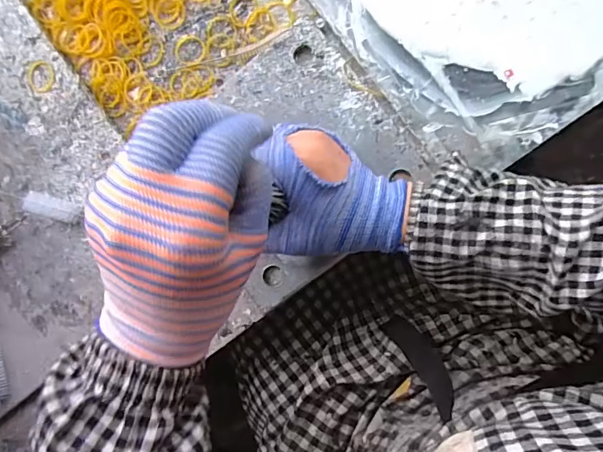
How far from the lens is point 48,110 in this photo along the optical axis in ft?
1.411

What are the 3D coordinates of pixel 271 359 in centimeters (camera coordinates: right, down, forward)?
(-3.2, 14.2, 47.8)

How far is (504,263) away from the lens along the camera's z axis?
308 millimetres

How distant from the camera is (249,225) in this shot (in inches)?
9.11

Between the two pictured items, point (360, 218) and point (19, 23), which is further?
point (19, 23)

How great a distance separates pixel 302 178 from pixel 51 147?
0.277 metres

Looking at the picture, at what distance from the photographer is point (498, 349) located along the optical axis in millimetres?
421

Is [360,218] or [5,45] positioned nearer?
[360,218]

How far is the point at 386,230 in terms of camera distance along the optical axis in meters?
0.322

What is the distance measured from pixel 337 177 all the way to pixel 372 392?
248 millimetres

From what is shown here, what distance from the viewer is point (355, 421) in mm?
451

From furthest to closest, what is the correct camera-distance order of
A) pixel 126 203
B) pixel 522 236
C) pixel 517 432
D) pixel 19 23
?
pixel 19 23 > pixel 522 236 > pixel 517 432 > pixel 126 203

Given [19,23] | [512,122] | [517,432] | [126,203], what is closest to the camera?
[126,203]

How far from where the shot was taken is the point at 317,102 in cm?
40.5

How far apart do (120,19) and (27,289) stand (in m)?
0.274

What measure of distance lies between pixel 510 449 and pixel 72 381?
23.7 centimetres

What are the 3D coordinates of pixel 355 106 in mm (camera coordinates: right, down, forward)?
(46, -104, 401)

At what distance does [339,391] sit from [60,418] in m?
0.288

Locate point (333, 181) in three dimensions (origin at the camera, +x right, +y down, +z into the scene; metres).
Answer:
(0.021, -0.029, 0.302)

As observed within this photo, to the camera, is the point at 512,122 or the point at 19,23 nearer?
the point at 512,122

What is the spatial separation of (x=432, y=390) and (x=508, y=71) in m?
0.269

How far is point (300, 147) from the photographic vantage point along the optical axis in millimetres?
304

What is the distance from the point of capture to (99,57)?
43.0 cm
